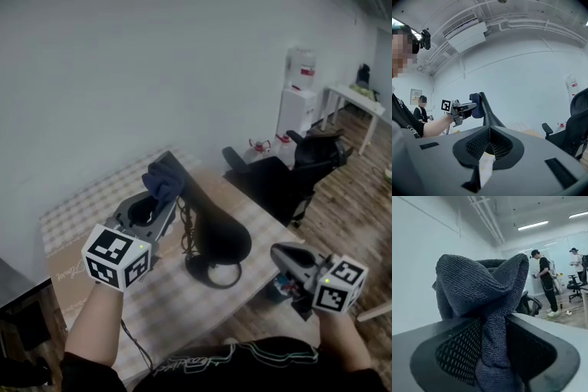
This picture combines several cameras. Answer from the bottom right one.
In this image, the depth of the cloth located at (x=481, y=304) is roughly 10 centimeters.
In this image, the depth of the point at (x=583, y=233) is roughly 394 centimeters.
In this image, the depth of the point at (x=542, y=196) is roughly 320 centimeters.
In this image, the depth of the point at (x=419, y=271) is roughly 110 centimeters.
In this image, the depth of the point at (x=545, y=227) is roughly 419 centimeters.
